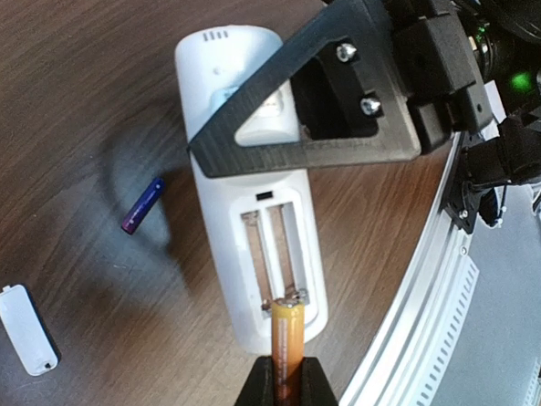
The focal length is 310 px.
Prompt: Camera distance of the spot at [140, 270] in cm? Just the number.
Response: 19.7

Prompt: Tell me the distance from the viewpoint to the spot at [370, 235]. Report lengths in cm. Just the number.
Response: 28.3

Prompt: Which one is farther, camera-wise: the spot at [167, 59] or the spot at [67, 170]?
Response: spot at [167, 59]

